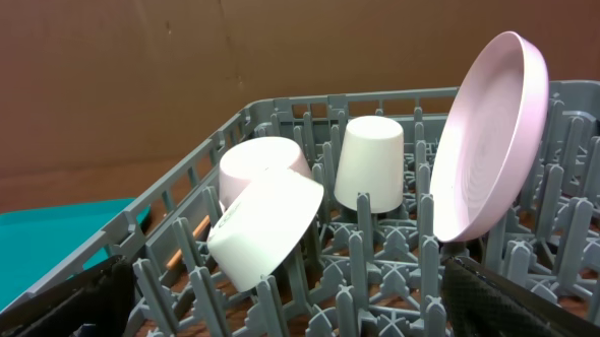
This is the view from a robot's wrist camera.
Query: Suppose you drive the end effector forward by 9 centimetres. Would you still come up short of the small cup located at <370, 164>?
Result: yes
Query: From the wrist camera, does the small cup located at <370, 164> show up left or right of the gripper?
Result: right
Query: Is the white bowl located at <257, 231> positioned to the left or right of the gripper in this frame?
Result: left
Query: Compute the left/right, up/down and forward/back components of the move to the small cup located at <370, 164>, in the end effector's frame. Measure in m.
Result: right: 0.079 metres, down: 0.073 metres, forward: 0.216 metres
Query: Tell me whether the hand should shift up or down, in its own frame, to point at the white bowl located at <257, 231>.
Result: down
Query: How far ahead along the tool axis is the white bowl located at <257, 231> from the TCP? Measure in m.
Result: about 0.128 metres
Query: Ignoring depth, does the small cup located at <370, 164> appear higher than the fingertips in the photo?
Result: yes
